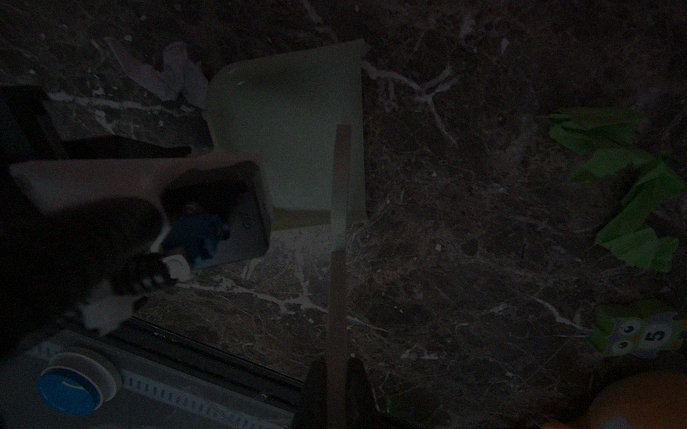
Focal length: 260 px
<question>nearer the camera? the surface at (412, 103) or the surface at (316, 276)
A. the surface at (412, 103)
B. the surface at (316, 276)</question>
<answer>A</answer>
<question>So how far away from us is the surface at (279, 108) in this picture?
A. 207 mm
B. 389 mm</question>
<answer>A</answer>
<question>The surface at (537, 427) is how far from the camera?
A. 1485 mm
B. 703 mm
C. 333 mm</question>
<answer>C</answer>
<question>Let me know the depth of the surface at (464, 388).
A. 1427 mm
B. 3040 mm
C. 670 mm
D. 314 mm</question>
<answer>D</answer>
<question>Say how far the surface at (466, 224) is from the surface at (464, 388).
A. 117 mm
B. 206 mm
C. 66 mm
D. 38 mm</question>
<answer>B</answer>
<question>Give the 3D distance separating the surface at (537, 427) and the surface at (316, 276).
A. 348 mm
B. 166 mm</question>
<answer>A</answer>
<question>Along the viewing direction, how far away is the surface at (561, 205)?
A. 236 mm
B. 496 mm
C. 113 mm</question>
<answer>A</answer>
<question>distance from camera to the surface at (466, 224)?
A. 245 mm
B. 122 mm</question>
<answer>A</answer>
